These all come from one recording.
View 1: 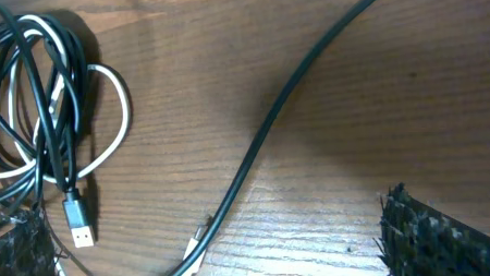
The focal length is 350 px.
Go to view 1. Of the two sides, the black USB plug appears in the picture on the left.
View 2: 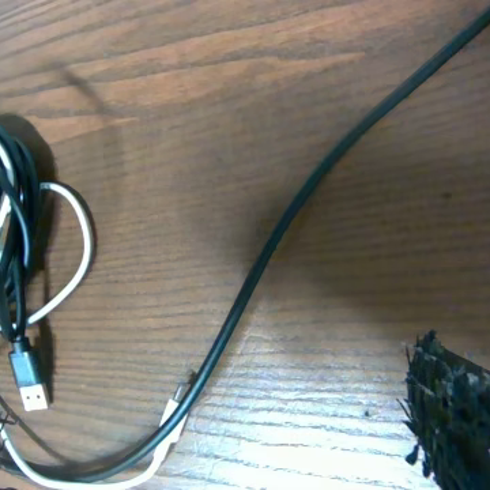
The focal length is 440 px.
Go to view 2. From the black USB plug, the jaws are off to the right as seen in the photo.
